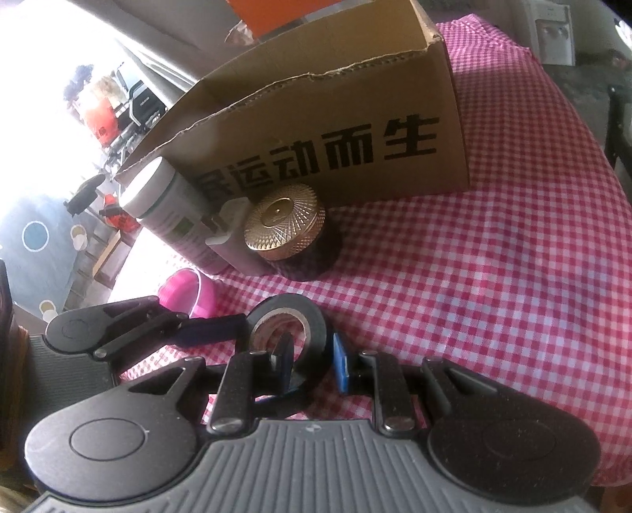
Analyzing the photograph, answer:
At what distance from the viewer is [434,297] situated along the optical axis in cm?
15.1

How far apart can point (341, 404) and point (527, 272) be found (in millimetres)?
122

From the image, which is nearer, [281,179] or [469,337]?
[469,337]

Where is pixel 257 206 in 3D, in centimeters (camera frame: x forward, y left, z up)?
(19.5, 3.8, 4.2)

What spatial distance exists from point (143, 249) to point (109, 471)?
38.3cm

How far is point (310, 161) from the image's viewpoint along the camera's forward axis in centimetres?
18.1

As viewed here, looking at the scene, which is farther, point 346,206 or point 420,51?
point 346,206

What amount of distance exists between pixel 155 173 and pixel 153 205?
23 mm

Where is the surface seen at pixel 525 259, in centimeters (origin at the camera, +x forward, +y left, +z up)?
(13.3, -11.7, 0.5)

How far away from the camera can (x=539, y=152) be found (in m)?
0.156

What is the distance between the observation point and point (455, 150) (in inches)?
5.79

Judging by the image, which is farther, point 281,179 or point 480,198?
point 281,179

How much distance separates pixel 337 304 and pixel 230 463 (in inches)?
5.38

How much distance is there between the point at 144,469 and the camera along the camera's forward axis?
3.9cm

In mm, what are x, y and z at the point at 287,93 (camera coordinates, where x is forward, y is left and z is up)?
(137, 14, 93)

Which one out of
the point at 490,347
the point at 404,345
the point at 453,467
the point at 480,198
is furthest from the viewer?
the point at 480,198

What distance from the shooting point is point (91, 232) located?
1660 mm

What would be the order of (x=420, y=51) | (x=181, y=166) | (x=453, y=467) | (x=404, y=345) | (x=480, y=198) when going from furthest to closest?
(x=181, y=166) → (x=480, y=198) → (x=404, y=345) → (x=420, y=51) → (x=453, y=467)

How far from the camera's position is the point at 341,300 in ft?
0.582

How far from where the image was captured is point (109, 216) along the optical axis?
48.44 inches

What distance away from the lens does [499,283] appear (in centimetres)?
13.5

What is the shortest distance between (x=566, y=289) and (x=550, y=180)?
3.16 inches

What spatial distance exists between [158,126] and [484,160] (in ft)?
1.072
